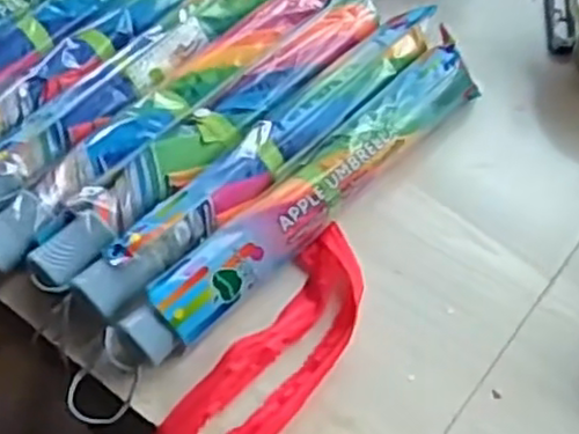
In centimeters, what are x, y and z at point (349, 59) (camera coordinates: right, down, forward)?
(4.6, -12.2, 62.4)

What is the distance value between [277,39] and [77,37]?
16.1 centimetres

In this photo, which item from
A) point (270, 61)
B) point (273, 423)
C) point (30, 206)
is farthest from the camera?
point (270, 61)

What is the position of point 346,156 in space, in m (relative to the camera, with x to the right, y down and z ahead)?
(0.041, -0.043, 0.574)

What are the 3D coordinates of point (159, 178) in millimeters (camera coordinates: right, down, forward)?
(-93, -27, 571)

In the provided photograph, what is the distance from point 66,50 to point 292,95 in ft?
0.614

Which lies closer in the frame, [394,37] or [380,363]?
[380,363]

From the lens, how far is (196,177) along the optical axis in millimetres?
573

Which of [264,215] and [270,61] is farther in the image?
[270,61]

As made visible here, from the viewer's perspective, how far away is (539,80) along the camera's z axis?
683 millimetres

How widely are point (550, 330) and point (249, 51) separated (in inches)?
12.23

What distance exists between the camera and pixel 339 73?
617mm

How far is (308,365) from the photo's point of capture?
0.527m

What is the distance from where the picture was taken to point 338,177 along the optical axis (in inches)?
22.33

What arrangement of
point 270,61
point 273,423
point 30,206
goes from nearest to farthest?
point 273,423
point 30,206
point 270,61

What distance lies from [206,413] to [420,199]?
0.229 metres

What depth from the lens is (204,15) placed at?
656 millimetres

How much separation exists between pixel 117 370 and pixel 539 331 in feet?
0.940

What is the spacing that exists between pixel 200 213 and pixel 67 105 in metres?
0.147

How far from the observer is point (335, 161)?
1.881 ft

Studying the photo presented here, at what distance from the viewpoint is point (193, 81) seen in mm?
621

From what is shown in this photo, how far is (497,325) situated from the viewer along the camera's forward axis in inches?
21.33

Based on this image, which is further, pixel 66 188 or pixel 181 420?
pixel 66 188
